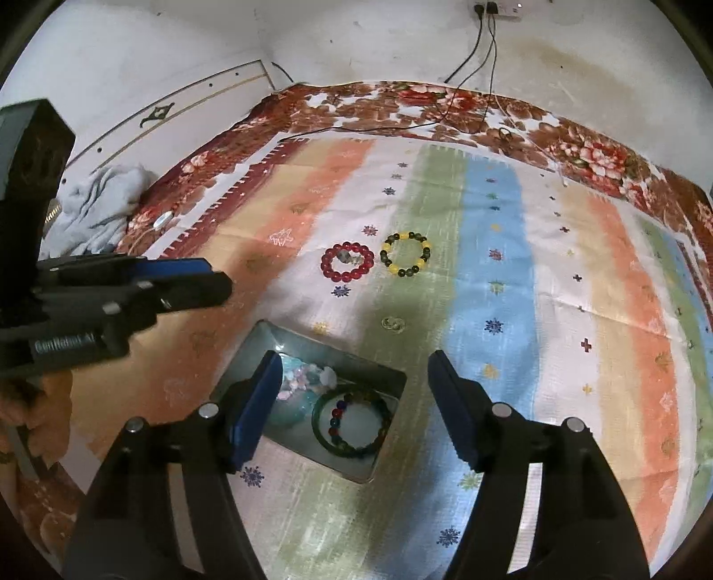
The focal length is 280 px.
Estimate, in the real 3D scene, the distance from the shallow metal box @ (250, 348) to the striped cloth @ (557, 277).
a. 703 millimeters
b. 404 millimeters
b
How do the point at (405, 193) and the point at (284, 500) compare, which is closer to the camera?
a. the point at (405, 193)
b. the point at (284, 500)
b
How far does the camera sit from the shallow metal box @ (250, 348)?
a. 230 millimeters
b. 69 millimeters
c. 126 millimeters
a
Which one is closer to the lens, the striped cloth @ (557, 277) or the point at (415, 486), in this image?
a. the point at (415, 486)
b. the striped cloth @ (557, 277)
a
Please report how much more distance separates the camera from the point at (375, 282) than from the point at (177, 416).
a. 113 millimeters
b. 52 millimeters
a
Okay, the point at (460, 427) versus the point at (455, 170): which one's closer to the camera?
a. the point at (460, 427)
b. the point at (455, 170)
a
